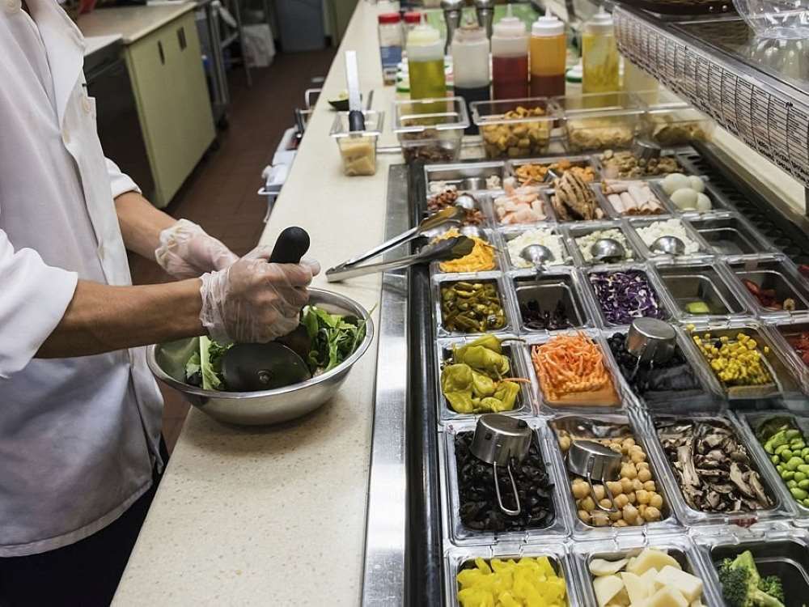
Actual length of the clear squeeze bottle at pixel (471, 65), please. No need to be exact. Don't use digits.
Twenty-four centimetres

hey which is further back, the black serving spoon at pixel (278, 351) or the stainless steel serving utensil at pixel (408, 261)
The stainless steel serving utensil

gripper aperture needed for the black serving spoon at pixel (278, 351)? No need to be exact. Don't use digits.
Nine centimetres

